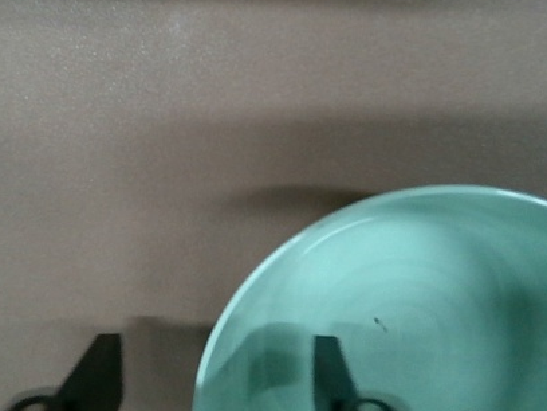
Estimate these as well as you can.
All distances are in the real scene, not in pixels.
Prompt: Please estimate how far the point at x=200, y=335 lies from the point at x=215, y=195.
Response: 4.7 centimetres

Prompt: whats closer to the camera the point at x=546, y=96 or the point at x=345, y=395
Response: the point at x=345, y=395

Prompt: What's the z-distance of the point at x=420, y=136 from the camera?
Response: 15.8 centimetres

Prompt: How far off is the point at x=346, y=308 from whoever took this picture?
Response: 16.7 centimetres

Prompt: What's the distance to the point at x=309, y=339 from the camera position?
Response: 16.9 centimetres

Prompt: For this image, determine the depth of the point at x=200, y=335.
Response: 17.0 centimetres

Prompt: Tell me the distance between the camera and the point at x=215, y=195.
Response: 16.0 centimetres

